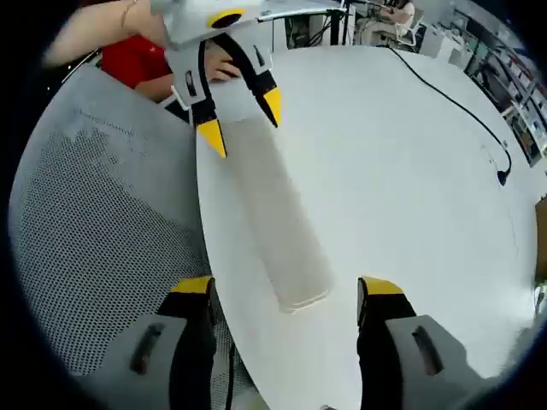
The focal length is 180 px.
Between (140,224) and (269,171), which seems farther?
(269,171)

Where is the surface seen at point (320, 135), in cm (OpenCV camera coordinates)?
(5.5, -9.5, 24.9)

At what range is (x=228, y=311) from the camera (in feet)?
0.58

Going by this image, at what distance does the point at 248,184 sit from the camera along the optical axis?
0.23 m

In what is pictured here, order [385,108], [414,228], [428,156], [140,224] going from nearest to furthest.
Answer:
[140,224], [414,228], [428,156], [385,108]

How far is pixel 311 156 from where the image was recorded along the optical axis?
0.780ft

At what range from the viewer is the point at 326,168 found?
0.750ft

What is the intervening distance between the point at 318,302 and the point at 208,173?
225mm

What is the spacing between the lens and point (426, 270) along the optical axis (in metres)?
0.16

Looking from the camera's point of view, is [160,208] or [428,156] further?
[428,156]

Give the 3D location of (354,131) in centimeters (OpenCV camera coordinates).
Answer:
(10.9, -10.5, 24.6)

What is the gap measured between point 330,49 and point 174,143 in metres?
0.48

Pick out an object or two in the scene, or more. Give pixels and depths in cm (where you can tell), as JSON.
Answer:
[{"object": "case", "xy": [273, 213], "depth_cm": 21.6}, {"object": "chair", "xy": [94, 213]}]

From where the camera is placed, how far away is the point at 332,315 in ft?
0.53

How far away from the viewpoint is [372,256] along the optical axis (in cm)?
18.1

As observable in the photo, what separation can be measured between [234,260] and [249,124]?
0.21m

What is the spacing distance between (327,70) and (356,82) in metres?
0.07

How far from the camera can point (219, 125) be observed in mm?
166
